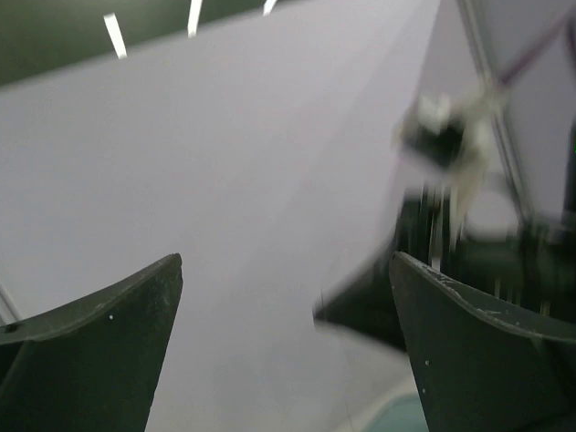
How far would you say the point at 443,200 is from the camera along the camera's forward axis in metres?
0.196

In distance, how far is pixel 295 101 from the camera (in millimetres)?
777

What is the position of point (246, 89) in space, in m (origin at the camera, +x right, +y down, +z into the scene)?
(-0.087, -0.262, 0.741)

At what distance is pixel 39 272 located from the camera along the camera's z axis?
64.3cm

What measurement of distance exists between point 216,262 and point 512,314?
69.6 centimetres

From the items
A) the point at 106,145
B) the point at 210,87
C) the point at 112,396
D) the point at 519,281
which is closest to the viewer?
the point at 112,396

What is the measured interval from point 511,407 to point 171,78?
0.747 m

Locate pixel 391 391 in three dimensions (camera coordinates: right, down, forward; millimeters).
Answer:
(264, 450, 902)

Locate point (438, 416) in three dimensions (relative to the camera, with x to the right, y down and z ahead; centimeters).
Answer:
(4.4, 5.8, 10.2)

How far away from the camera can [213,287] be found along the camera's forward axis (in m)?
0.745

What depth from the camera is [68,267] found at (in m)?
0.658

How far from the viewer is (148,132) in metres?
0.687

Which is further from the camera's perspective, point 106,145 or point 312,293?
point 312,293

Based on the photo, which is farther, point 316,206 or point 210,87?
point 316,206

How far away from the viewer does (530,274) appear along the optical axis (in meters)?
0.188

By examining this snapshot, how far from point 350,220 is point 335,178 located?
105 mm

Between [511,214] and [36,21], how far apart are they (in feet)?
10.203

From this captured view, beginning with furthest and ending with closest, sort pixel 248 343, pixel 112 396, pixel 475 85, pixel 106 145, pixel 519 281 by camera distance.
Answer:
pixel 475 85 → pixel 248 343 → pixel 106 145 → pixel 519 281 → pixel 112 396

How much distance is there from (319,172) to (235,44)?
31.9 cm

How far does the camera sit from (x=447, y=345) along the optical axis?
0.314 feet

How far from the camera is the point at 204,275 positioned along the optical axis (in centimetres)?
73.8

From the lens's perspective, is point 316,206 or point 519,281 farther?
point 316,206

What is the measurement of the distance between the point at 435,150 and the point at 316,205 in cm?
62.4
